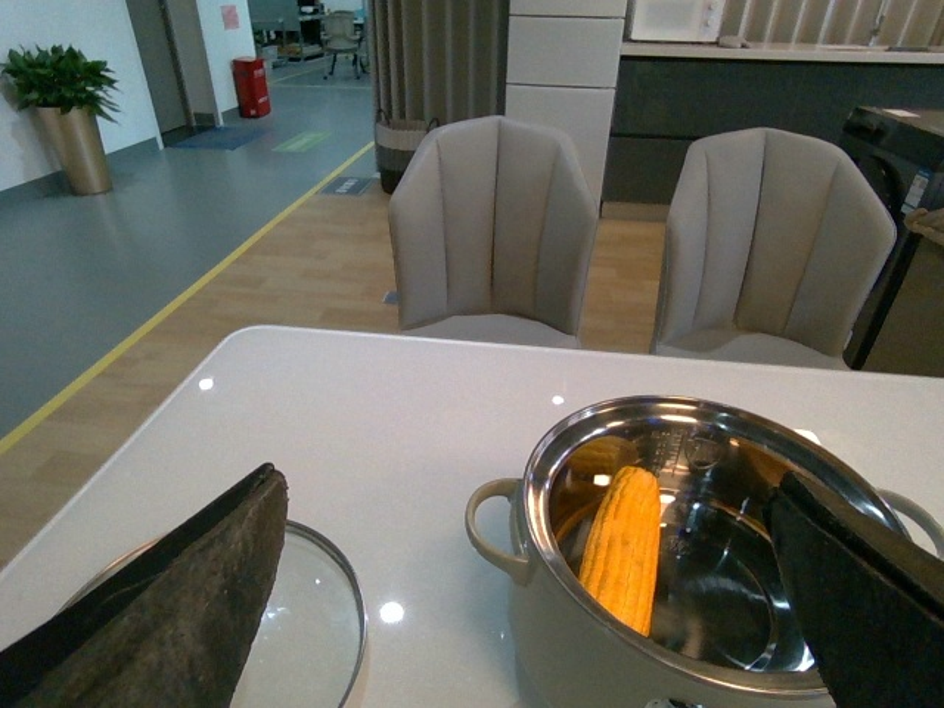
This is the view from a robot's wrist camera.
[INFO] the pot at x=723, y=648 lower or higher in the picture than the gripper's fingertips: lower
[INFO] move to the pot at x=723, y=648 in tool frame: right by 6.8 in, down by 12.4 in, forward by 7.1 in
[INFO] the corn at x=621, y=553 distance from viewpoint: 15.2 in
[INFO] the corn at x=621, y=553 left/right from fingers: right by 3.6 in
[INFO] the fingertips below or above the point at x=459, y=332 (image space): below
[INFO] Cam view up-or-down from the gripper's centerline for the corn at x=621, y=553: down
